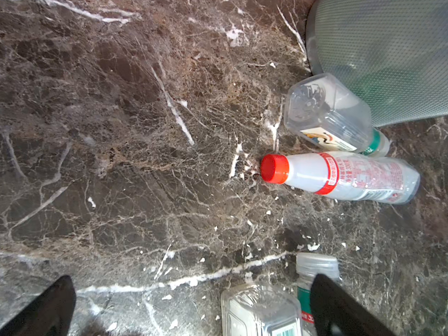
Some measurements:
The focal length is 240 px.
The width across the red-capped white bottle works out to 5.1 cm.
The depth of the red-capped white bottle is 26.5 cm.
